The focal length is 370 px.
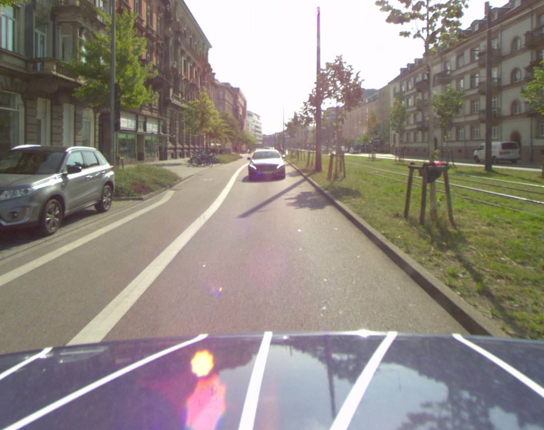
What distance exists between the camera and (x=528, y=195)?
1257 centimetres

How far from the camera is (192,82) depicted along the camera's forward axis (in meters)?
48.3

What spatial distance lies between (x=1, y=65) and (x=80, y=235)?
1222 cm

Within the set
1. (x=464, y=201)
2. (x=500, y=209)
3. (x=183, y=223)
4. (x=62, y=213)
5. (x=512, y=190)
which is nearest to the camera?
(x=62, y=213)

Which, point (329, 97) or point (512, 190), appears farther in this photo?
point (329, 97)

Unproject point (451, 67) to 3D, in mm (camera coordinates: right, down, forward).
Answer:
(24822, -20329, 48324)

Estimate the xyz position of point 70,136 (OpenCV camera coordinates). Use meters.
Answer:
(-11.68, -4.58, 20.62)

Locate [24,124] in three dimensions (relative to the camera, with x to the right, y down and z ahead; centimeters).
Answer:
(-1153, -424, 1649)

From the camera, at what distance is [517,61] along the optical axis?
34520 millimetres

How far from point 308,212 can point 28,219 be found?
5.91m

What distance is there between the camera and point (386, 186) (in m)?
15.0

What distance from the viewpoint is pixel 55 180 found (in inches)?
276

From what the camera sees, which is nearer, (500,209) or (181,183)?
(500,209)

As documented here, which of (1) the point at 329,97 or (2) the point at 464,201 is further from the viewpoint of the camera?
(1) the point at 329,97

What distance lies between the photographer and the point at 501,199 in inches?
459

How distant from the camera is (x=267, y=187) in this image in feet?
50.1

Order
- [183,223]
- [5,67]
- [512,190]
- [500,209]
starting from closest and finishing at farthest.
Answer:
[183,223], [500,209], [512,190], [5,67]

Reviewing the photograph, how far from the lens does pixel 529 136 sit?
34.3m

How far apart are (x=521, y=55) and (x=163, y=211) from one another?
129 feet

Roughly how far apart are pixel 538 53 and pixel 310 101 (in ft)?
77.6

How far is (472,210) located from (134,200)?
961 centimetres

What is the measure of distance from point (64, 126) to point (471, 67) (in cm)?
4489

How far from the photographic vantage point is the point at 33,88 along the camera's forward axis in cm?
1621
